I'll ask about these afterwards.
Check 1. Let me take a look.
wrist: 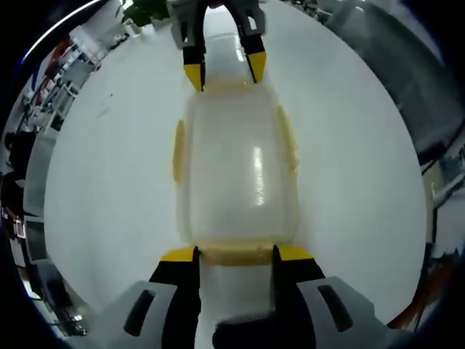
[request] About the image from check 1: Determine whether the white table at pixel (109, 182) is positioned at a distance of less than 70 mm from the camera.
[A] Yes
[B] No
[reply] B
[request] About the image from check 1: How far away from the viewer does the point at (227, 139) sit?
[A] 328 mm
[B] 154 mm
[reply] B
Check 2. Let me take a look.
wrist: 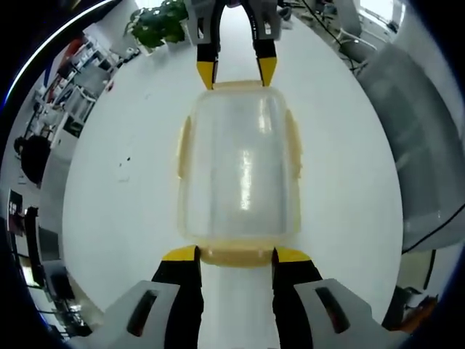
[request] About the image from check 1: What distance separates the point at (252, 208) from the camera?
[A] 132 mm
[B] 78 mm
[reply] A
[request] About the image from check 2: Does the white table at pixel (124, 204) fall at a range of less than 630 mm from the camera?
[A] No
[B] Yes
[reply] B
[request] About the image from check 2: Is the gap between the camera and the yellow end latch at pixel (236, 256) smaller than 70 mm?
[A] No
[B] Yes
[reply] A
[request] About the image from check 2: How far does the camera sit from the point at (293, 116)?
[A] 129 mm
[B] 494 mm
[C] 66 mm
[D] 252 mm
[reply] D
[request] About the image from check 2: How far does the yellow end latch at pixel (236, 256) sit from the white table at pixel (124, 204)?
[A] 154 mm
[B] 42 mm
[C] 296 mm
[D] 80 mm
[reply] C
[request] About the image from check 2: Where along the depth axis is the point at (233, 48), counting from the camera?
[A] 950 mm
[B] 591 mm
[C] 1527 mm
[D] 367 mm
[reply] D
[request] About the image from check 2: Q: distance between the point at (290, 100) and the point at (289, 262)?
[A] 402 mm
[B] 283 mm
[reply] B
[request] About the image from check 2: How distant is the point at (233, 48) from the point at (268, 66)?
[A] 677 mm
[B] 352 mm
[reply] B
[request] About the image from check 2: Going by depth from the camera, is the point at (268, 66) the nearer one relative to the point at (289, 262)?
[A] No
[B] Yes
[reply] A
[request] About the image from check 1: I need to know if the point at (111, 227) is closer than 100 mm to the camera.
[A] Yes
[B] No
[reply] B
